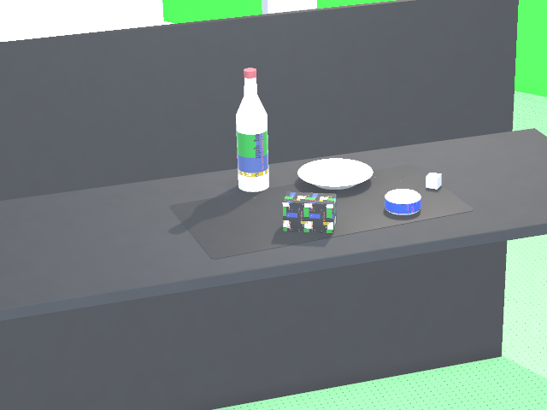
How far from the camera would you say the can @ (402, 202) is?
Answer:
Approximately 314 centimetres
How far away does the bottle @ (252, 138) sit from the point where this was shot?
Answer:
Approximately 325 centimetres
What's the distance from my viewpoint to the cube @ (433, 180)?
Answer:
Approximately 329 centimetres
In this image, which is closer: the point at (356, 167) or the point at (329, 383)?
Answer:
The point at (356, 167)
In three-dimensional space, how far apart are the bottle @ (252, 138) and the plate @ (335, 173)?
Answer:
Approximately 26 centimetres
